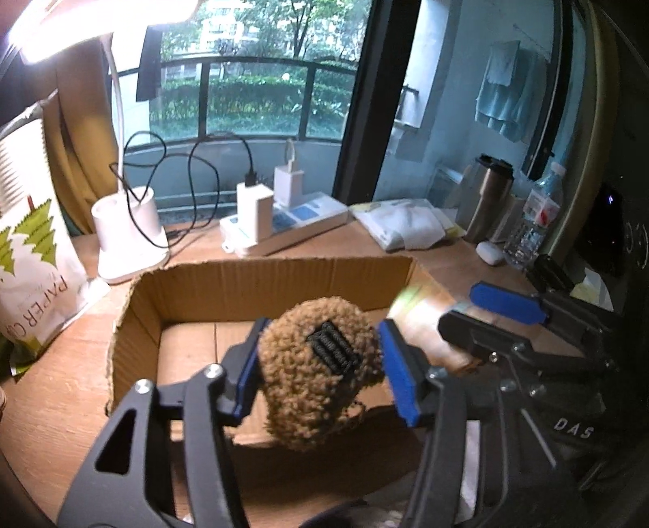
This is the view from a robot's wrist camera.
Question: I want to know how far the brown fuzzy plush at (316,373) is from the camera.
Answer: Roughly 3.4 in.

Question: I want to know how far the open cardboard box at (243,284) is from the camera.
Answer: Roughly 7.8 in.

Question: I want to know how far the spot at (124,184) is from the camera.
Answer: Roughly 8.8 in.

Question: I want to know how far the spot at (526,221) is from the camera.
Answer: Roughly 13.5 in.

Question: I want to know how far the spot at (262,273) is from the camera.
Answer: Roughly 7.8 in.

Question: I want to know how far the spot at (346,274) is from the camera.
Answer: Roughly 8.8 in.

